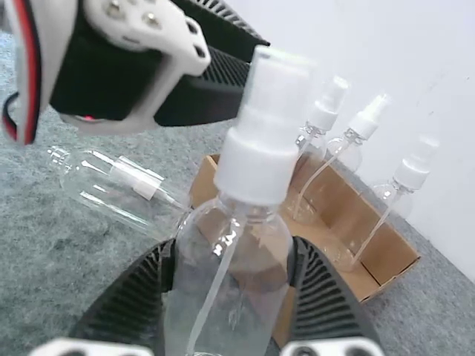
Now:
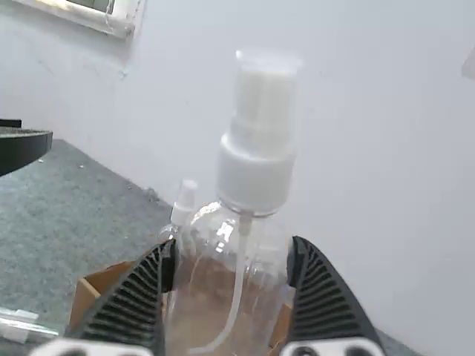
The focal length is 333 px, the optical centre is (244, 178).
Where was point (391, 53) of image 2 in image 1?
out of view
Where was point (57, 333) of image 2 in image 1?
[176, 202]
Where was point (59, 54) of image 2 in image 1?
out of view
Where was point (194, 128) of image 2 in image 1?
[332, 28]
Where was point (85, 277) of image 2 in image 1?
[211, 157]
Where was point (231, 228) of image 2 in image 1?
moved
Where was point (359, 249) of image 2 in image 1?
out of view
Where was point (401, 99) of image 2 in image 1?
out of view
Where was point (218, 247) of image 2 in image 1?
moved
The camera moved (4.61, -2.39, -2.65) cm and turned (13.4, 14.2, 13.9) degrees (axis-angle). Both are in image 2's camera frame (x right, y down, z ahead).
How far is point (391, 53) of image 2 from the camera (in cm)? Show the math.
Match in image 1: out of view, so can't triangulate
Depth ~ 43.4 cm
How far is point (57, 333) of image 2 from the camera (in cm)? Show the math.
Match in image 1: (176, 202)
Lens distortion: small
With the camera's turn undone = (176, 202) rotated by (-13.4, -14.2, -13.9) degrees = (97, 318)
Disparity in x = 97 - 57 = 40 px
Pixels from centre = 97 - 244 = -147 px
Depth = (focal length * move right - pixels from centre * move ahead) / disparity = (333 * 4.61 - (-147) * (-2.65)) / 40 = (1535.13 - 389.55) / 40 = 1145.58 / 40 = 28.6 cm
